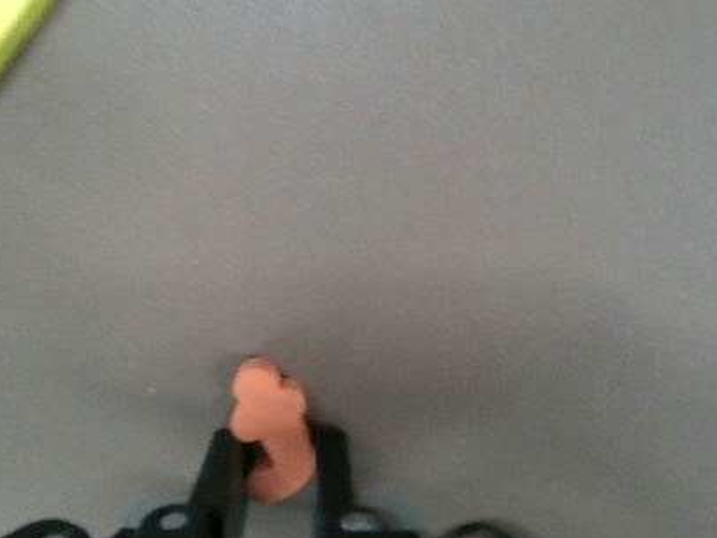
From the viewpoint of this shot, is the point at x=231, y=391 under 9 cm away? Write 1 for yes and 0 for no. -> 0
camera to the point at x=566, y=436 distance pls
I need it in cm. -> Somewhere near 15.8 cm.
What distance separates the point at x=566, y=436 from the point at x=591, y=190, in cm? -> Approximately 5.6 cm.
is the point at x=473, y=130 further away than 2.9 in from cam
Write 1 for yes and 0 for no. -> 1
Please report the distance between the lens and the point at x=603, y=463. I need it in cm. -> Looks like 15.8 cm.
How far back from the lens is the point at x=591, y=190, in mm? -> The camera is 148 mm from the point at x=591, y=190.
